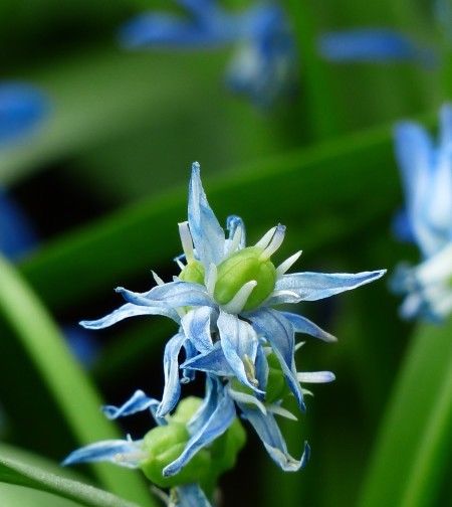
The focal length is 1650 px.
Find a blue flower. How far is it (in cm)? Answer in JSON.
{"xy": [232, 305], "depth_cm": 16.5}
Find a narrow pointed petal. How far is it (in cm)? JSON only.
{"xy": [324, 283], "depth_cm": 16.5}
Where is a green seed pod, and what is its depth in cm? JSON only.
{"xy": [243, 275], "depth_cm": 16.4}
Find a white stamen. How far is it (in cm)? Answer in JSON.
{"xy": [186, 240], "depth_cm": 16.9}
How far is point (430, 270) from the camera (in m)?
0.246
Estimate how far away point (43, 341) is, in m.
0.252
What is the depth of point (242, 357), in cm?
16.1
